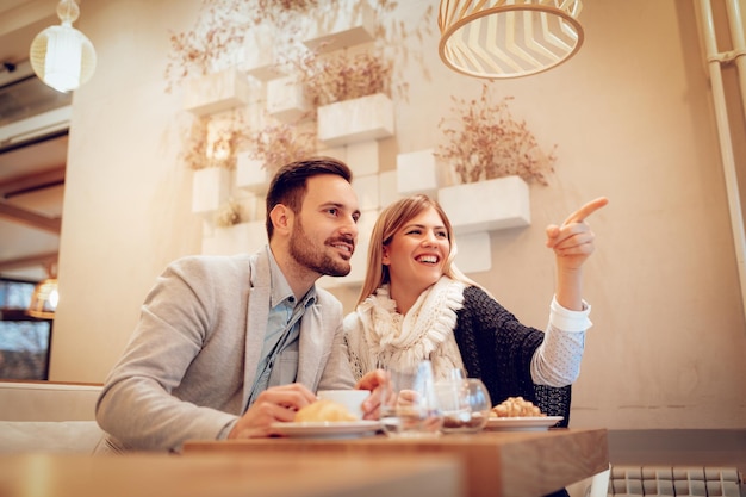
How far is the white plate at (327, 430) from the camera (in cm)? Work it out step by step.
Endpoints: (273, 431), (382, 427)
Real span ≈ 16.1 cm
Span in pixels = √((382 − 273)² + (431 − 427)²) = 109 px
Focal length ≈ 610 px
Depth = focal length × real span ÷ span in pixels = 610 × 16.1 ÷ 109 = 90.1 cm
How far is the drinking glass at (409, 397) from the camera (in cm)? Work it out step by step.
Endpoints: (424, 360), (423, 435)
Real span ≈ 11.3 cm
Span in pixels = √((424 − 423)² + (435 − 360)²) = 75 px
Depth = focal length × real span ÷ span in pixels = 610 × 11.3 ÷ 75 = 91.9 cm
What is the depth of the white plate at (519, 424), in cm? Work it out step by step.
Endpoints: (486, 424), (560, 422)
Real span ≈ 13.8 cm
Span in pixels = √((560 − 486)² + (424 − 422)²) = 74 px
Depth = focal length × real span ÷ span in pixels = 610 × 13.8 ÷ 74 = 113.8 cm
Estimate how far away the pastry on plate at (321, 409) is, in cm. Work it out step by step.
Endpoints: (294, 417), (356, 417)
Real span ≈ 9.8 cm
Span in pixels = 356 − 294 = 62 px
Depth = focal length × real span ÷ span in pixels = 610 × 9.8 ÷ 62 = 96.4 cm
